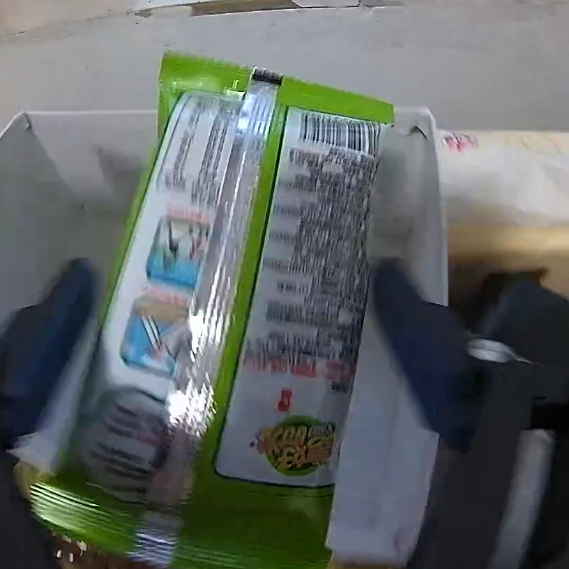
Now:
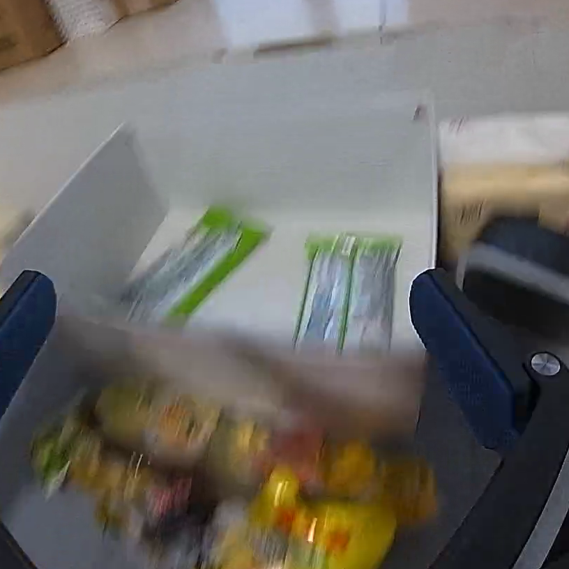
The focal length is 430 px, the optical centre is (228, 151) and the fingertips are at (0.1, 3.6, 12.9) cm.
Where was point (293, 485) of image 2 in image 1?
out of view
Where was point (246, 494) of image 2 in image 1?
out of view
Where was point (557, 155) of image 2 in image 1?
out of view
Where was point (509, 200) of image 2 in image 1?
[517, 254]
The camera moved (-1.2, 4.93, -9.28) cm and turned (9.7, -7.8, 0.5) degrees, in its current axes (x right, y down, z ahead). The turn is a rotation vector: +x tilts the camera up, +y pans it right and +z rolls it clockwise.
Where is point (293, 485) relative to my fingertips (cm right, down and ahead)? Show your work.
Match in image 1: out of view, so can't triangulate
Depth by eye ≈ 18.4 cm
Right of the camera ≈ 3.6 cm
Down from the camera ≈ 18.7 cm
Offset = (right, down, depth) − fingertips = (3.6, 18.7, 18.4) − (0.1, 3.6, 12.9) = (3.5, 15.1, 5.5) cm
Between the fingers? no
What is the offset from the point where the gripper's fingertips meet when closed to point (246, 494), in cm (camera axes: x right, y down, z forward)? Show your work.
Match in image 1: out of view, so can't triangulate
Depth by eye ≈ 19.0 cm
Right of the camera ≈ 1.1 cm
Down from the camera ≈ 19.9 cm
Offset = (right, down, depth) − fingertips = (1.1, 19.9, 19.0) − (0.1, 3.6, 12.9) = (1.0, 16.3, 6.1) cm
Between the fingers? no
